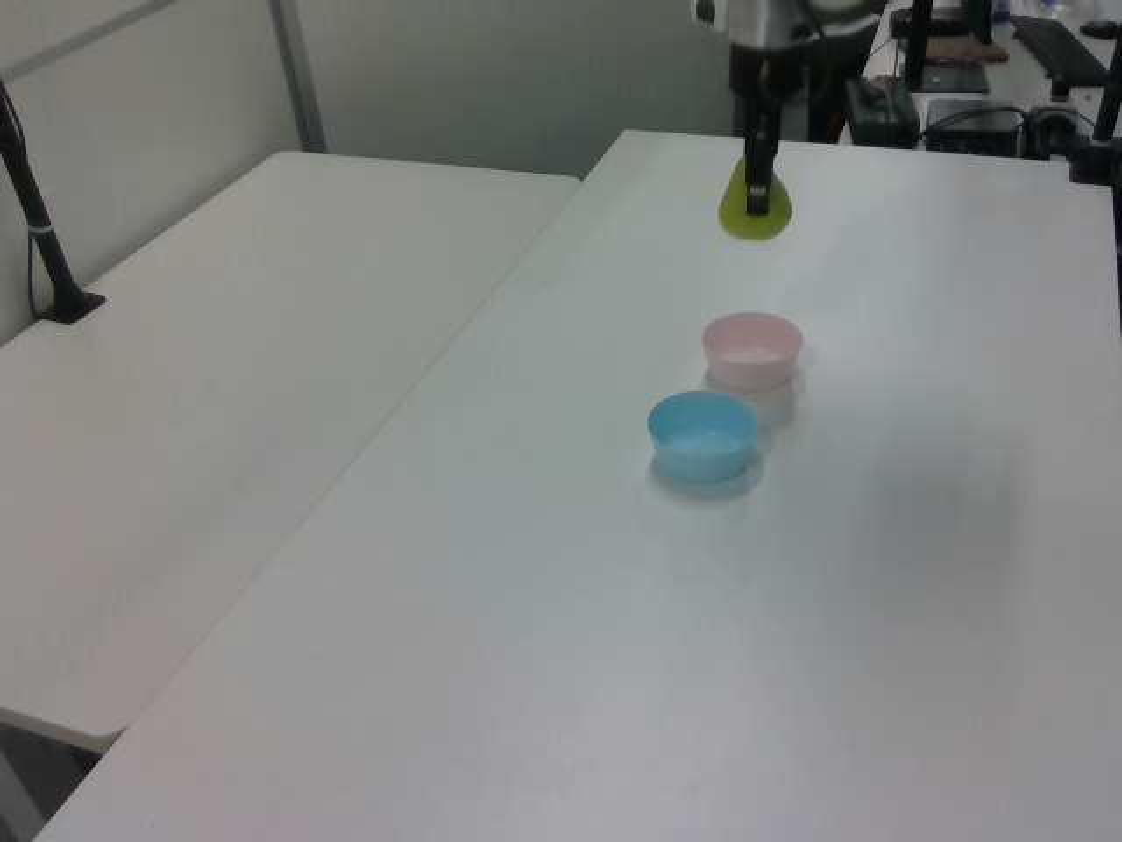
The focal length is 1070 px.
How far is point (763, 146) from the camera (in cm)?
105.0
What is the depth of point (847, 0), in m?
0.87
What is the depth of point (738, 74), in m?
1.05
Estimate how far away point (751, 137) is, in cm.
104.7
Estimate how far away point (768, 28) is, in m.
1.00
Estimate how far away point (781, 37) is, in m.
1.01
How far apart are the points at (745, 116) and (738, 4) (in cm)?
11.7
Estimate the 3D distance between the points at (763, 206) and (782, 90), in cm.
12.6
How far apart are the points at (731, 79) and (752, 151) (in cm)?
7.7
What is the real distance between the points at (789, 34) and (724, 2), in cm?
7.2
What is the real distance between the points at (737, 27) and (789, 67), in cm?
6.5
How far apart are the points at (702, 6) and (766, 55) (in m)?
0.08
